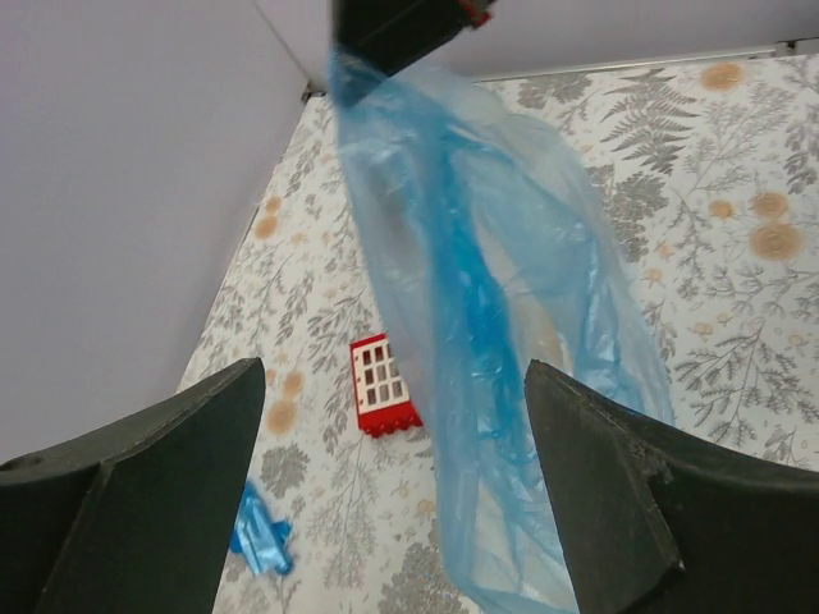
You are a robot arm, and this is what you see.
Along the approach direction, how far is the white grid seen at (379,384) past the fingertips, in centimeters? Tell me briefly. About 18.9 centimeters, forward only.
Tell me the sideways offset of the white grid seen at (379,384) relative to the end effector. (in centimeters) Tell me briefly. Just about 2.0 centimeters left.
